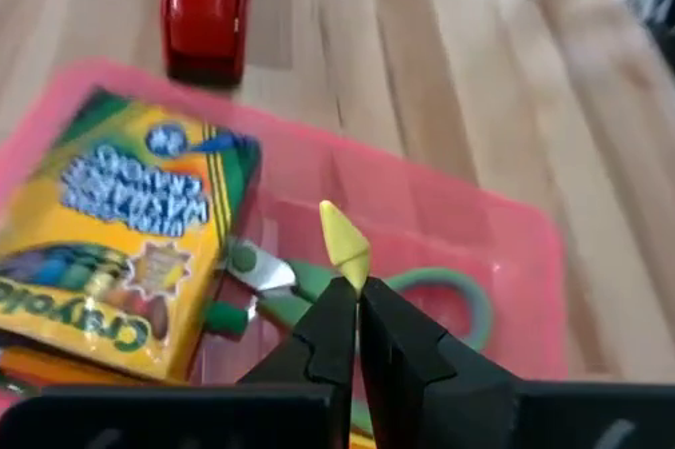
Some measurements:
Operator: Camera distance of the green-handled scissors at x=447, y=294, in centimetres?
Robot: 20.1 cm
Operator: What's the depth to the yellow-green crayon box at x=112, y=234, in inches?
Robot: 6.1 in
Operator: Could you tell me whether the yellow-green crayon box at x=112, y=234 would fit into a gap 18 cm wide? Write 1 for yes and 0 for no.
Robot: 1
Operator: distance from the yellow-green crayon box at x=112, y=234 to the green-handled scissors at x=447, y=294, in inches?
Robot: 5.7 in
